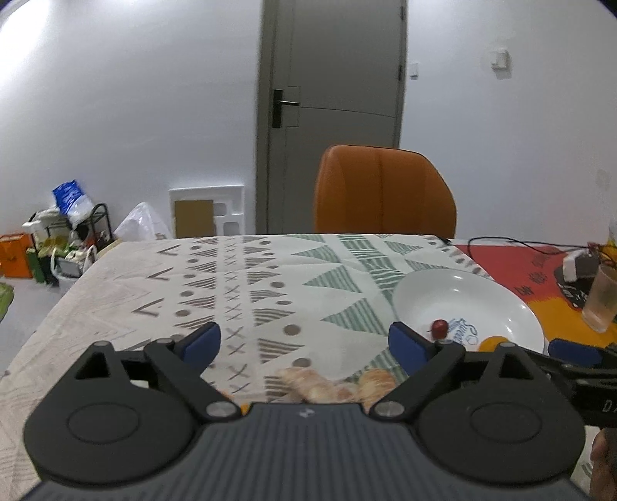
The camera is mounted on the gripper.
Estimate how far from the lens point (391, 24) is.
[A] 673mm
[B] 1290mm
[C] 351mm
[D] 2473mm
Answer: [B] 1290mm
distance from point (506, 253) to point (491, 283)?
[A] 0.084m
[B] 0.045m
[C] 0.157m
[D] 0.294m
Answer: [D] 0.294m
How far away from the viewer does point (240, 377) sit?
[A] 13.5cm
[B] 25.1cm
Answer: [B] 25.1cm
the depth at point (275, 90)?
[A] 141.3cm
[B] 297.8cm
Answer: [A] 141.3cm
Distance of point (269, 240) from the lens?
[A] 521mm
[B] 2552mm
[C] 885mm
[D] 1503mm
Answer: [A] 521mm
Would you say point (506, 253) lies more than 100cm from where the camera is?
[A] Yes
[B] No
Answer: [B] No
